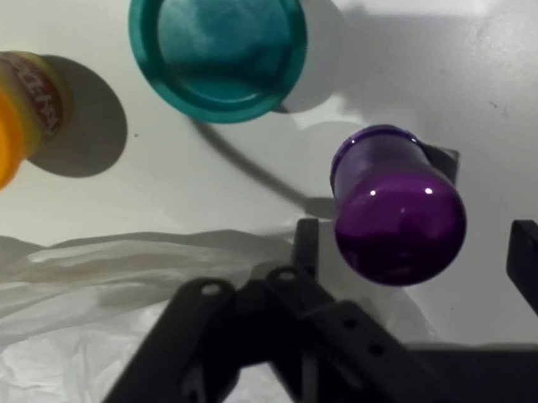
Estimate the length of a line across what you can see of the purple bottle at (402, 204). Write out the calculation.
Actual size ≈ 4.1 cm
Opposite edges: (336, 209), (462, 201)
Size in pixels = √((462 − 336)² + (209 − 201)²) = 126 px
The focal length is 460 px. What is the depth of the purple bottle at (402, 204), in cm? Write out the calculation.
Depth = focal length × actual size / size in pixels = 460 × 4.1 / 126 = 15.0 cm
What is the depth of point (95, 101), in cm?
19.3
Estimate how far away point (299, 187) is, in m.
0.21
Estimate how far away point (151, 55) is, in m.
0.13
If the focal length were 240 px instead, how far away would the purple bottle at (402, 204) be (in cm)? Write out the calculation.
Depth = focal length × actual size / size in pixels = 240 × 4.1 / 126 = 7.8 cm
